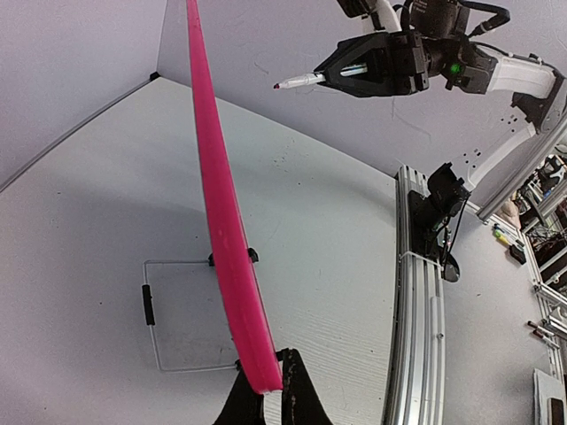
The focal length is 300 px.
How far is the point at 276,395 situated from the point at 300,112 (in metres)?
0.64

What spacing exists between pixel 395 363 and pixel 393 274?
0.18 m

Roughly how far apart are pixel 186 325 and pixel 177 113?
0.48 metres

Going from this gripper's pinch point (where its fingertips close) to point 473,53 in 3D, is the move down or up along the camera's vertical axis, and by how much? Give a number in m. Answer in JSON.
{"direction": "up", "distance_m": 0.243}

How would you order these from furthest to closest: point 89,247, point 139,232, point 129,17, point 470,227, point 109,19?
point 470,227 > point 129,17 > point 109,19 > point 139,232 > point 89,247

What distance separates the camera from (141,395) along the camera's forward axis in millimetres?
284

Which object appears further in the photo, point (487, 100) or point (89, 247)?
point (487, 100)

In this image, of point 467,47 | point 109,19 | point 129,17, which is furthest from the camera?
point 129,17

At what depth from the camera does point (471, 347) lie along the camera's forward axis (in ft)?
1.49

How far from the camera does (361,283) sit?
49.4 cm

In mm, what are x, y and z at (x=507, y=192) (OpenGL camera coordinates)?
(651, 41, -678)

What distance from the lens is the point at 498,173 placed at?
684mm

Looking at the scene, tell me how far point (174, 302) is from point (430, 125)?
68.3 centimetres

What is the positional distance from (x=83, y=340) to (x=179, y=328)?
5.07 inches

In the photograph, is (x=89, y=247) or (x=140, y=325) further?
(x=89, y=247)

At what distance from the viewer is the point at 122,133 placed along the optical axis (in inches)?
22.06

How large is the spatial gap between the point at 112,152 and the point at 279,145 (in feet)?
1.20

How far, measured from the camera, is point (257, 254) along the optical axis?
0.47m

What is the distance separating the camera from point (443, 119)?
25.36 inches

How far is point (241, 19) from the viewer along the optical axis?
2.076 ft

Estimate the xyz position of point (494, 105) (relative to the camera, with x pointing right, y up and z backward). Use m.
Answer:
(0.535, 0.248, -0.576)

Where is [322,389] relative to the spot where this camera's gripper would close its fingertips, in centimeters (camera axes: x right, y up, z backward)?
(6.2, -19.4, -26.0)

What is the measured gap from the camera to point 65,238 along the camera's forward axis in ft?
1.24

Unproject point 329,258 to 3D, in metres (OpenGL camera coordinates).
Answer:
(0.091, -0.089, -0.509)

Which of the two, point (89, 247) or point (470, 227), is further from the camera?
point (470, 227)

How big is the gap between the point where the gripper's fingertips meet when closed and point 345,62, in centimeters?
24.5

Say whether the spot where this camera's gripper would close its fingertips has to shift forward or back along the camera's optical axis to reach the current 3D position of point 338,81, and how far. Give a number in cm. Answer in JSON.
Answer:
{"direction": "forward", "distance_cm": 15.4}
